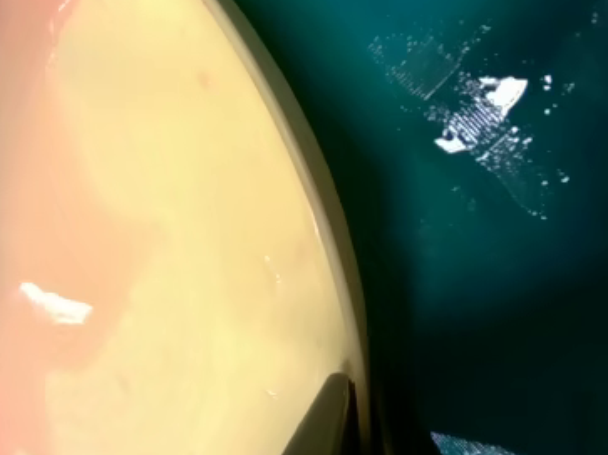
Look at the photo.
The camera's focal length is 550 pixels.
point (36, 116) vs point (292, 209) nearer camera = point (292, 209)
point (551, 89) depth value (inches) = 2.9
measured depth of point (344, 333) (inches) = 3.7
point (431, 5) camera distance (inches) = 3.1
